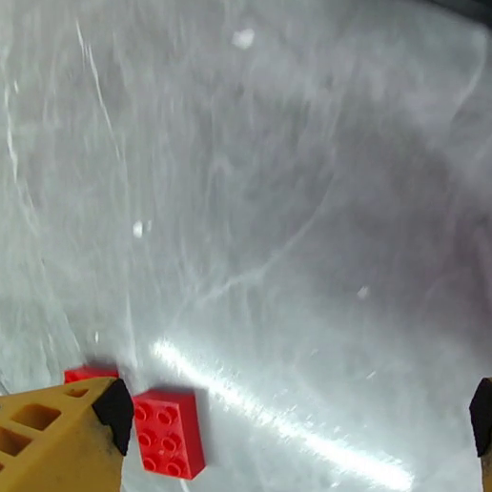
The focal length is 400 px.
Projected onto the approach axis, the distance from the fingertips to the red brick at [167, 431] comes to 2 inches.
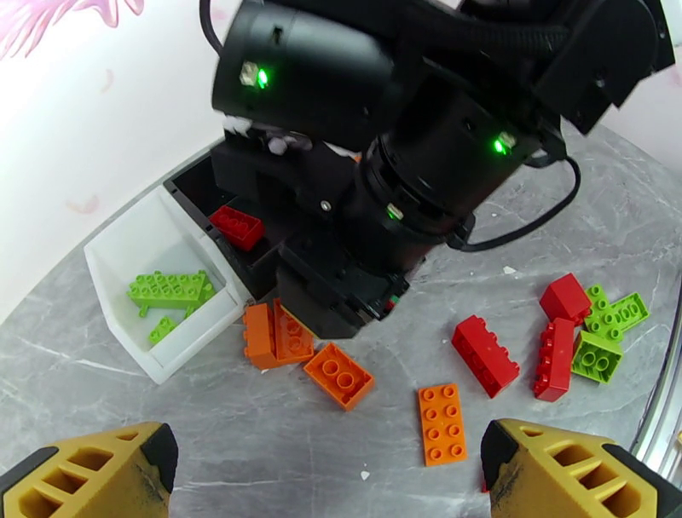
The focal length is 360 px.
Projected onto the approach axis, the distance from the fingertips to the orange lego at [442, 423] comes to 4 inches.
